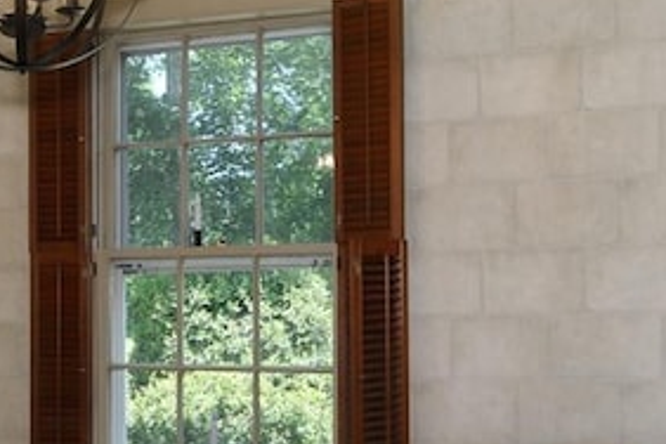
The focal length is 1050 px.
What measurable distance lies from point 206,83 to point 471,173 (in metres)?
0.97

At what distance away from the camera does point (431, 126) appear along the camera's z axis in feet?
11.0

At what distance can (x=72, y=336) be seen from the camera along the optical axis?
3481mm

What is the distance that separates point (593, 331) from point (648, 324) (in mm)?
149

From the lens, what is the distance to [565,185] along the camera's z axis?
3.24m

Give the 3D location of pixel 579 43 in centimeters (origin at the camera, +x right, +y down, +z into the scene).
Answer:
(72, -53, 326)

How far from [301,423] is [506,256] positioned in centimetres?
85

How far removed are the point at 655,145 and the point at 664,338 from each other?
0.56 meters

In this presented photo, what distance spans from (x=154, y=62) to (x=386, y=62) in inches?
34.5

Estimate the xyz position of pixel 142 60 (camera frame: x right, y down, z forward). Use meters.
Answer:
(-0.67, -0.57, 3.68)

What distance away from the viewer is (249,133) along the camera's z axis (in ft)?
11.6

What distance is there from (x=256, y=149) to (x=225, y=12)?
0.47 metres

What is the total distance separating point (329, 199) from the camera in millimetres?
3455

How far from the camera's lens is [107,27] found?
11.9 feet

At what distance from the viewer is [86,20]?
2.04m

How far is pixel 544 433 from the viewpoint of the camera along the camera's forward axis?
319 centimetres

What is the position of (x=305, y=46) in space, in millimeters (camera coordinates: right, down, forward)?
(-96, -587, 3550)

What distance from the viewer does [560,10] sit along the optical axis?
329 centimetres
